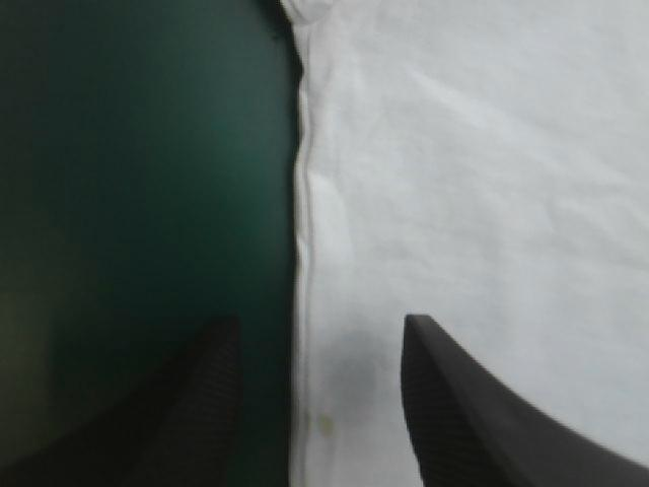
Q: Tool tip moves 1.9 centimeters along its heading. Still short of the T-shirt at (477, 183) afterwards? (yes/no)
A: yes
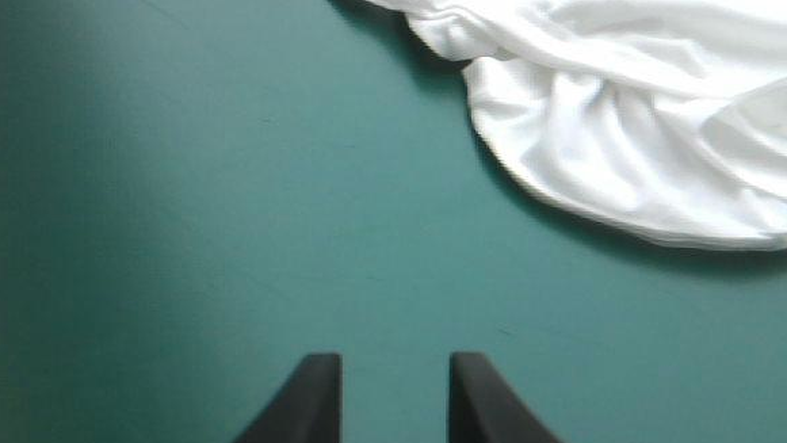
Q: Tool tip moves 17 centimeters along its heading. Still short of the T-shirt at (615, 69) afterwards? (yes/no)
A: yes
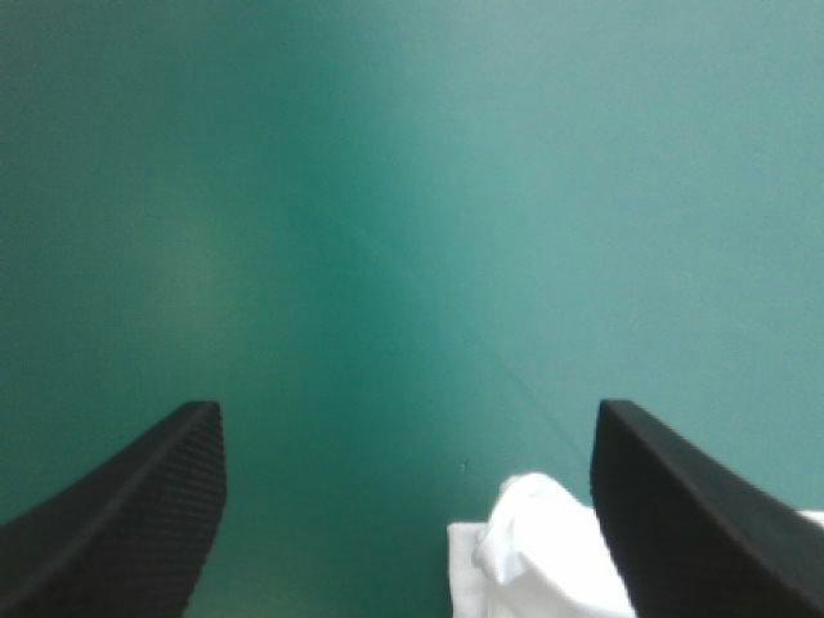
Q: Tool tip moves 3 centimeters along its heading. Still short of the T-shirt at (534, 547) afterwards? (yes/no)
A: yes
